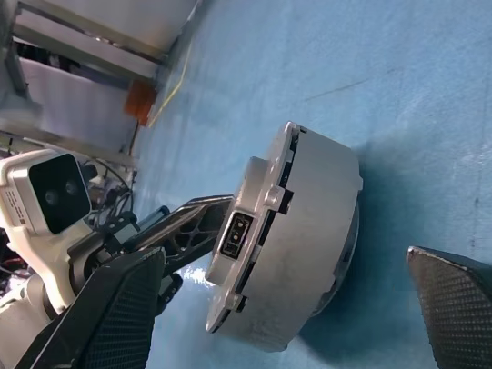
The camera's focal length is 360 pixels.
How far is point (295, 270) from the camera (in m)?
0.116
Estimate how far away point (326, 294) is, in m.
0.128
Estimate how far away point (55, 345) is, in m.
0.060
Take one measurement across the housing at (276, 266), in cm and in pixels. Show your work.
True span: about 8.0 cm
Endpoints: (247, 343), (326, 138)
Span in the image = sqrt((326 - 247)^2 + (343 - 138)^2) = 220 px
